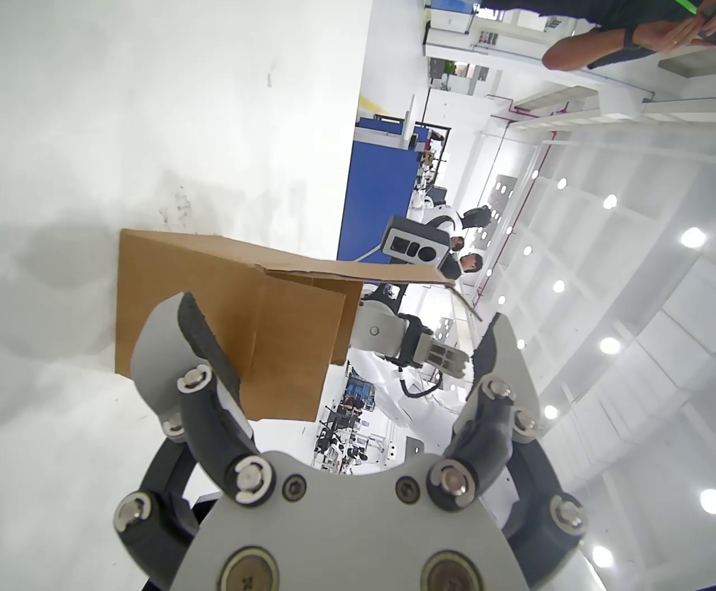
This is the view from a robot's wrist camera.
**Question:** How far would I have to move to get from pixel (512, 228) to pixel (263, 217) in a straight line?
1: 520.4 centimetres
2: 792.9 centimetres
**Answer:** 2

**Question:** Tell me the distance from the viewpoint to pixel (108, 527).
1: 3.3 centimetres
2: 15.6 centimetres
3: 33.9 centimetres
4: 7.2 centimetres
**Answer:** 2

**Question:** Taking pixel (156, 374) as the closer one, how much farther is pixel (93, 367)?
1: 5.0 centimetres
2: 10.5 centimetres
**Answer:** 1

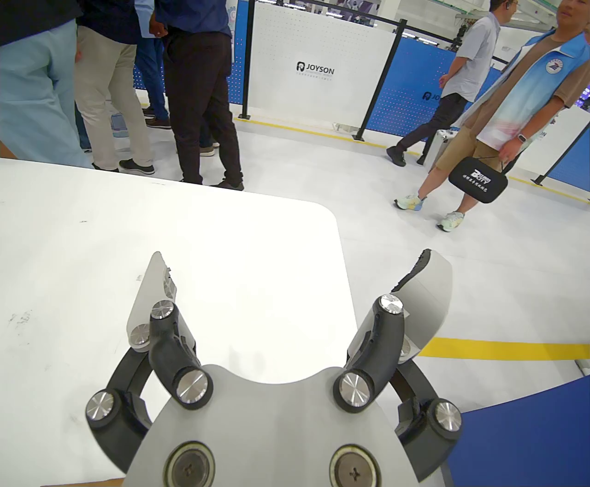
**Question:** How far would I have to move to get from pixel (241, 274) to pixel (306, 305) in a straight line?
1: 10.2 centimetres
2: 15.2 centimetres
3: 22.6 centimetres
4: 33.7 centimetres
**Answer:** 1

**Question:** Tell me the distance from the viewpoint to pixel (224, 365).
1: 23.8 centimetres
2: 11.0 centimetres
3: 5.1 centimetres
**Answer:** 1

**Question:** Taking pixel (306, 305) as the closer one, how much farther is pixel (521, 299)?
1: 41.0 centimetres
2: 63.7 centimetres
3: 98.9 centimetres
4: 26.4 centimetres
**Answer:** 3

